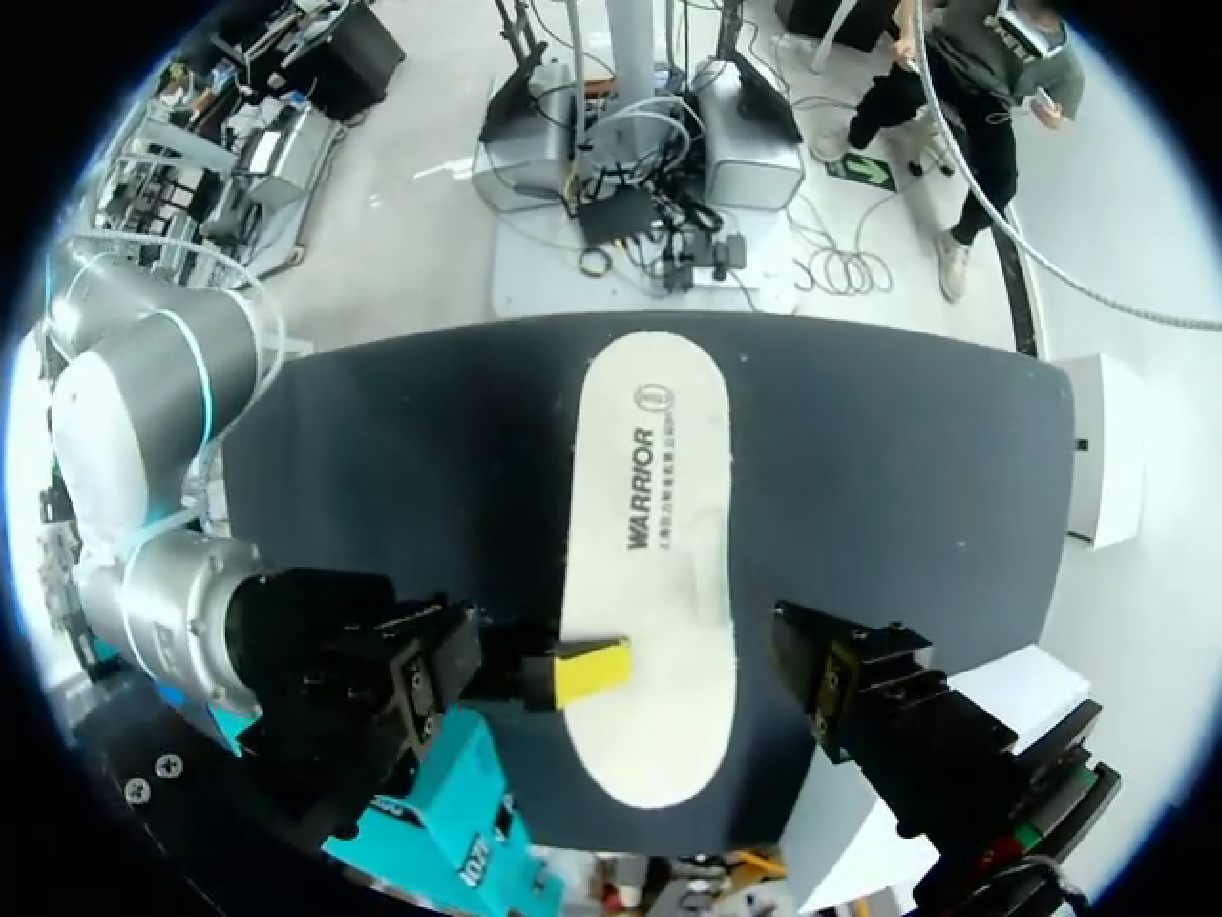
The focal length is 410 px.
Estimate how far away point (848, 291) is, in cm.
97.0
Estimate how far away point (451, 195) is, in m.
1.03
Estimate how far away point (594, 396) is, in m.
0.17
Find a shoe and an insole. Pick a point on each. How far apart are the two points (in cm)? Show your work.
Shoe: at (829, 153), depth ≈ 90.7 cm
Insole: at (646, 581), depth ≈ 16.7 cm
Gap in the image plane ≈ 130.3 cm
Depth gap = 90.7 − 16.7 = 74.0 cm
Straight-line distance = √(gap in the image plane² + depth gap²) = √(130.3² + 74.0²) = 149.8 cm
